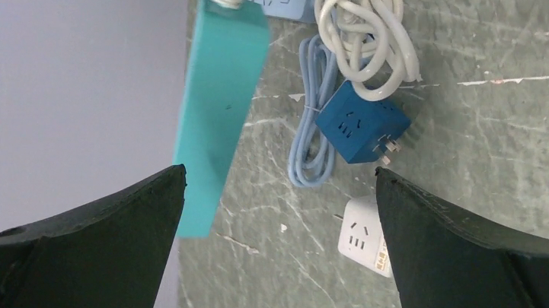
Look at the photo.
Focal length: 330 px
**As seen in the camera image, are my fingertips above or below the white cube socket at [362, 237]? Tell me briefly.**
The fingertips appear above the white cube socket at [362, 237] in the camera image.

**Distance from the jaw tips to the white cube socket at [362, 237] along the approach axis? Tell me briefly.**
Around 36 mm to go.

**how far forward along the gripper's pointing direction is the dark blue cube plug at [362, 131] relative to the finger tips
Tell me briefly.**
Close to 112 mm.

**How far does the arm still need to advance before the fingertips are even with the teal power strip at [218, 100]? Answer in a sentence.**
It's 29 mm.

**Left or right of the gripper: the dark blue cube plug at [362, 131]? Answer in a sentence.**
It's right for the dark blue cube plug at [362, 131].

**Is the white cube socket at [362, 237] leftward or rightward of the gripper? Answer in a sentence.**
Pretty sure it's right.

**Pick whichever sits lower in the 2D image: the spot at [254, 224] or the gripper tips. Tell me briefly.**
The spot at [254, 224] is lower in the 2D image.

